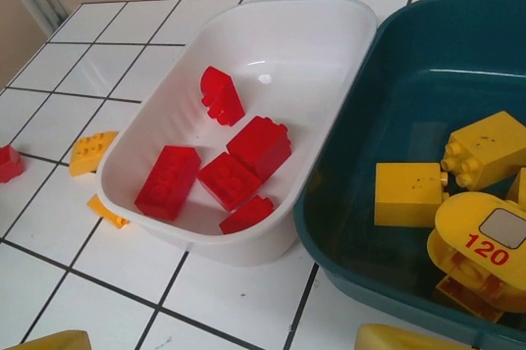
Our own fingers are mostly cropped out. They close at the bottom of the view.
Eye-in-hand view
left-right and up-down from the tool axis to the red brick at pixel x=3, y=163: left 22.9 cm, down 7.2 cm
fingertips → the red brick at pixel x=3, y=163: 40.4 cm
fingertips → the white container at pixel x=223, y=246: 14.0 cm
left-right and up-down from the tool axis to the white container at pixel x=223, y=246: right 0.4 cm, down 5.3 cm
